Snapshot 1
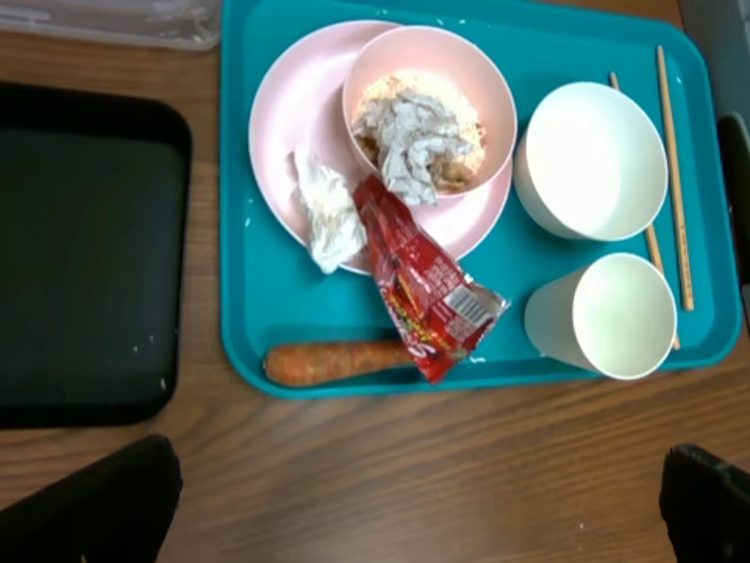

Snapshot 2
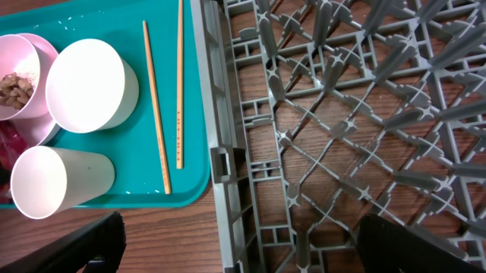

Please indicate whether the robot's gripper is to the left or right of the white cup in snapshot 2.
Right.

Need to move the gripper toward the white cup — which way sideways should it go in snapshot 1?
Right.

